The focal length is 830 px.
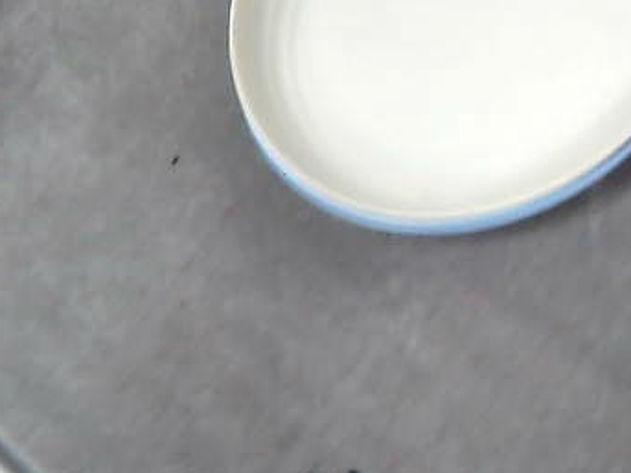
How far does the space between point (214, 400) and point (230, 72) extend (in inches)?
6.52

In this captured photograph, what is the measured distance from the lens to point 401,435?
323 millimetres

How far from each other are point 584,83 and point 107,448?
0.255 m

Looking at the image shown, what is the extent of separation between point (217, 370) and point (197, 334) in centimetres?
2.1

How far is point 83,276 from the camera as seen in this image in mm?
401

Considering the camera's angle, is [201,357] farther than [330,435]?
Yes

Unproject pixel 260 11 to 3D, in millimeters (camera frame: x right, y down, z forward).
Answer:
(-26, -105, 399)

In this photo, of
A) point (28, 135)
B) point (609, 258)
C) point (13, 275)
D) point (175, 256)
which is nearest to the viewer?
point (609, 258)

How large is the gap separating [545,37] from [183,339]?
0.205 m

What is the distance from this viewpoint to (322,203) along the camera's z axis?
1.156ft

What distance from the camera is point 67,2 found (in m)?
0.473

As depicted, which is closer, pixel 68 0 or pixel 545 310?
pixel 545 310

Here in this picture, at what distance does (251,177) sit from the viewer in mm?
393

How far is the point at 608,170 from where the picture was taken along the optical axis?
30.8 centimetres

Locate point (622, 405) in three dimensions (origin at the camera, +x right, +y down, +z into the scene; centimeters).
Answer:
(11.3, 6.2, 30.0)

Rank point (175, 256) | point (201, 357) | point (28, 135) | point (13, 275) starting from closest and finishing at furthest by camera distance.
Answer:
point (201, 357) → point (175, 256) → point (13, 275) → point (28, 135)

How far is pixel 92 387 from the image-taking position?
376mm

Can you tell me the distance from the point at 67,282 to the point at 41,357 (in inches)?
1.50

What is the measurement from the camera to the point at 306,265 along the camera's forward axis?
366 mm

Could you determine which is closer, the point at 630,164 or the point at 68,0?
the point at 630,164

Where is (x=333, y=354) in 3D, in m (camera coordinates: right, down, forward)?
(0.008, 0.050, 0.345)

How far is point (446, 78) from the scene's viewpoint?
37.1cm

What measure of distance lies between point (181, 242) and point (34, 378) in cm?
9.4
